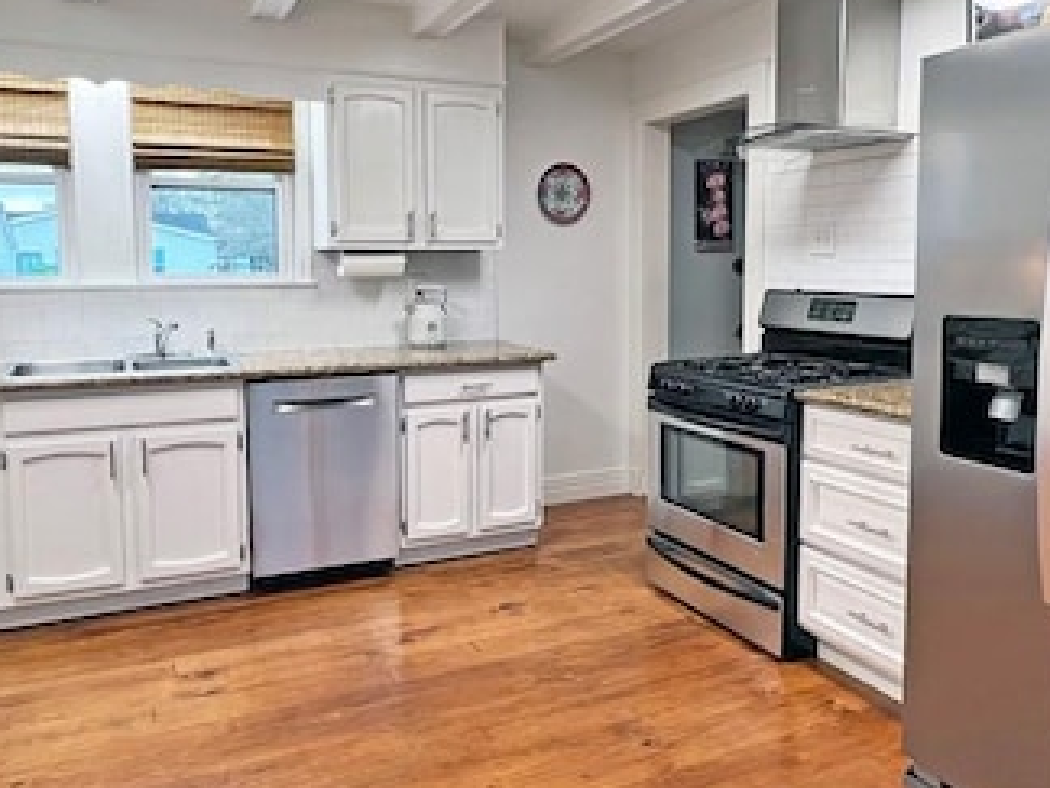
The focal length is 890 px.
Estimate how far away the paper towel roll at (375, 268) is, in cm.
416.8
